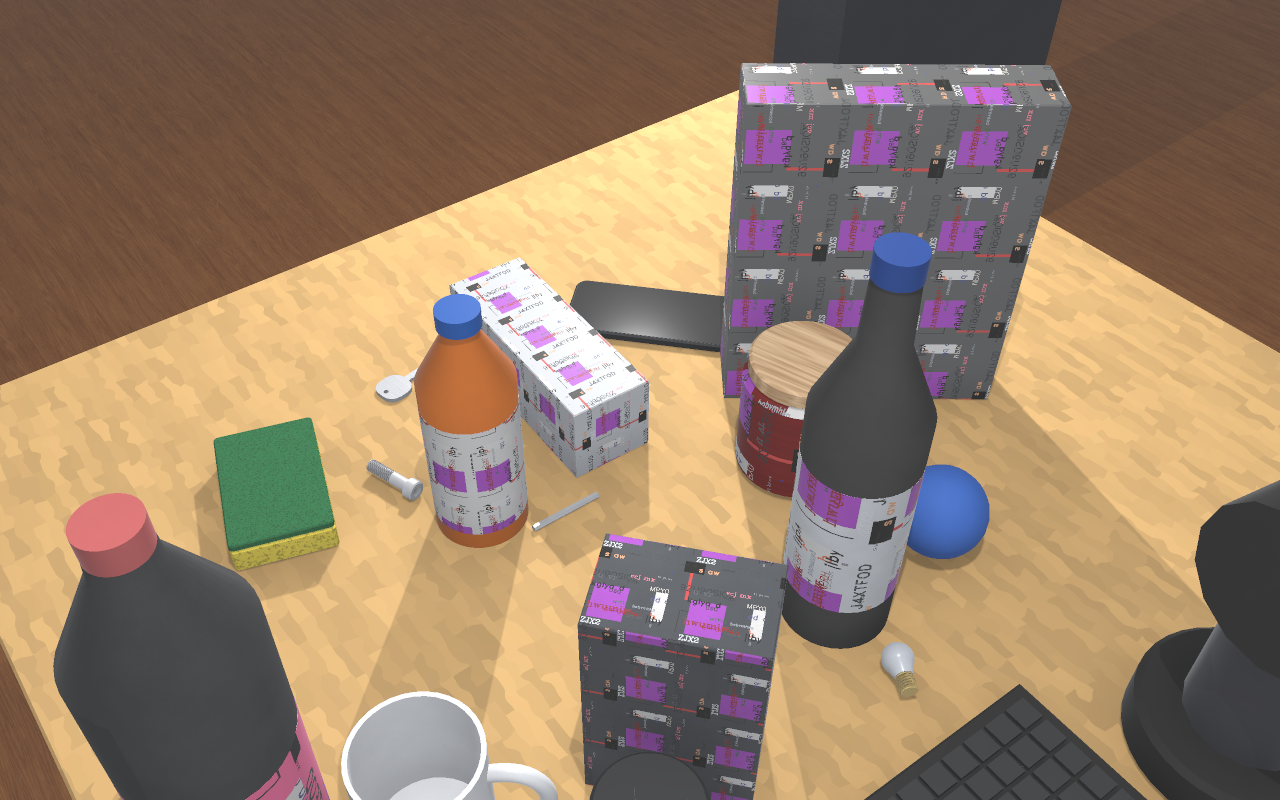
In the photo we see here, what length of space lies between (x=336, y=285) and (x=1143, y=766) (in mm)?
753

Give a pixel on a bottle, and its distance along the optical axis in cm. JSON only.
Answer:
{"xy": [471, 429], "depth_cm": 77.4}

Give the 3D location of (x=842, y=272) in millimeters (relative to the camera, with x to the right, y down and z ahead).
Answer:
(150, -94, 882)

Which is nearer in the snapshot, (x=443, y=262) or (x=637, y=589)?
(x=637, y=589)

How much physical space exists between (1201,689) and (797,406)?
30.4 centimetres

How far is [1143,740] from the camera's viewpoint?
0.720 m

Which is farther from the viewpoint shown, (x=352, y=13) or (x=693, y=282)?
(x=352, y=13)

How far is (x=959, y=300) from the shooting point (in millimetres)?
900

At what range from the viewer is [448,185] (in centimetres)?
266.6

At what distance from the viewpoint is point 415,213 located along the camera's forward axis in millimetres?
2586

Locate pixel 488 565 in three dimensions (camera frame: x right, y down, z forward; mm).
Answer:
(-107, 117, 844)

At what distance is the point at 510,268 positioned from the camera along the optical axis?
986mm

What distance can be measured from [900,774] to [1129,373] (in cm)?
45.3

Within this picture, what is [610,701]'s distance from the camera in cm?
65.3

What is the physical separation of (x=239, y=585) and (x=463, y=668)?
278mm

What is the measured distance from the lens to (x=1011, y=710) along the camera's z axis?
2.437 feet

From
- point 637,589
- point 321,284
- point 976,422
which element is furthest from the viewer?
point 321,284

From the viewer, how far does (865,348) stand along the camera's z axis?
2.131ft

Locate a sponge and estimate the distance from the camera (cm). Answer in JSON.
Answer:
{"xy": [274, 494], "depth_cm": 85.4}
